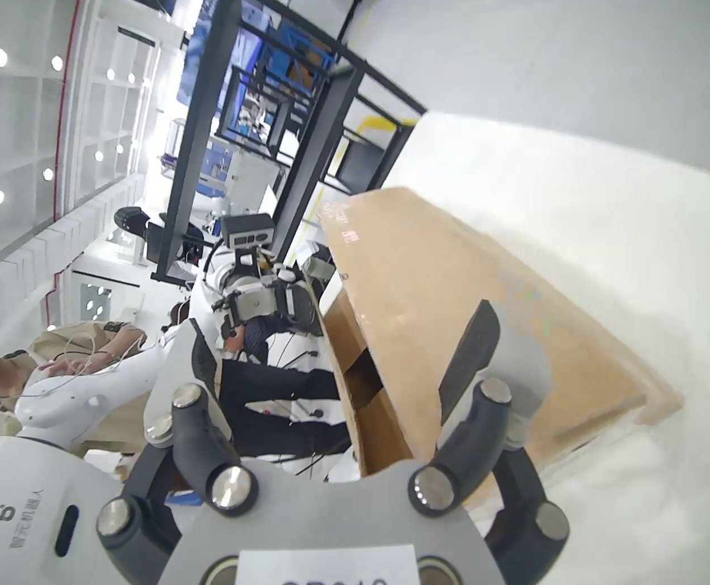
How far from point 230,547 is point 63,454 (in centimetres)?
58.5

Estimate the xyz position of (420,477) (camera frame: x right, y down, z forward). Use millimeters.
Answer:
(13, 39, 56)

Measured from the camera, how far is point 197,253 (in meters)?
1.47

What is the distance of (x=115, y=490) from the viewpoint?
413mm

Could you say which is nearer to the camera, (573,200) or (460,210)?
(573,200)

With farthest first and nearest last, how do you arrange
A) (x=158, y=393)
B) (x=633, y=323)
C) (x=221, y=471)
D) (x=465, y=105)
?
(x=465, y=105)
(x=633, y=323)
(x=158, y=393)
(x=221, y=471)

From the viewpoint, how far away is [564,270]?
0.31 meters

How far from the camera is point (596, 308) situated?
27.2cm

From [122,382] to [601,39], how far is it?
5.716ft

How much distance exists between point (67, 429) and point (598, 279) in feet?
2.77

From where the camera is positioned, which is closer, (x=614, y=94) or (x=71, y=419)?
(x=71, y=419)

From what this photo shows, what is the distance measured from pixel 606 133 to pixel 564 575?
110.8cm

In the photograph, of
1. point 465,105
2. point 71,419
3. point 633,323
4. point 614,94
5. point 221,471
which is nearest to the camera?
point 221,471

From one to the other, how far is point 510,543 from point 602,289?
305mm

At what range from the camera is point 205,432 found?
2.69 inches

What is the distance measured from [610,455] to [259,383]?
0.91 m

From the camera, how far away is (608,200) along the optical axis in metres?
0.28

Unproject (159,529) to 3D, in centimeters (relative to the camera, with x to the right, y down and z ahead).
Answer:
(-4.9, 6.0, 6.2)

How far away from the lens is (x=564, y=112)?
919 mm

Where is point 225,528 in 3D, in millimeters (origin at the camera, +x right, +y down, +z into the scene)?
(-27, 49, 52)

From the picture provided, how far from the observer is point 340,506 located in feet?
0.18

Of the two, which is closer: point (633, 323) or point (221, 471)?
point (221, 471)

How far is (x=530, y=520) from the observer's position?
64 millimetres
